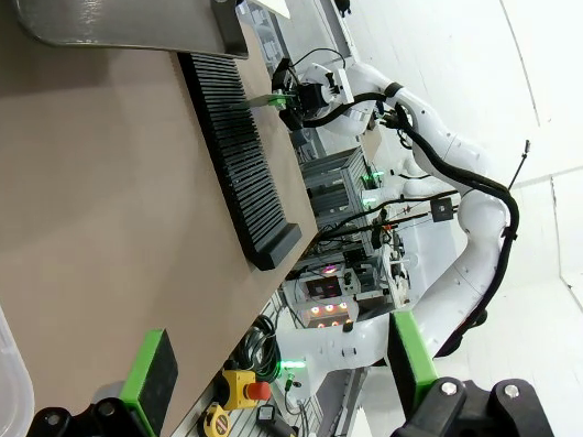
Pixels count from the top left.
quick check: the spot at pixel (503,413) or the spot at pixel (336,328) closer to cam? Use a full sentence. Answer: Of the two, the spot at pixel (503,413) and the spot at pixel (336,328), the one nearest the camera is the spot at pixel (503,413).
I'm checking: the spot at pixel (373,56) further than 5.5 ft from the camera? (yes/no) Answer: Yes.
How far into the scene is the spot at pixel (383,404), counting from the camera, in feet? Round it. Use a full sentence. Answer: The range from the camera to the spot at pixel (383,404) is 10 ft.
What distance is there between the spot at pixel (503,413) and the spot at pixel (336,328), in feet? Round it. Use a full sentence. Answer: The estimated distance from the spot at pixel (336,328) to the spot at pixel (503,413) is 3 ft.
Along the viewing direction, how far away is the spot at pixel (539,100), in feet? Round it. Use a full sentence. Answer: The camera is separated from the spot at pixel (539,100) by 11 ft.
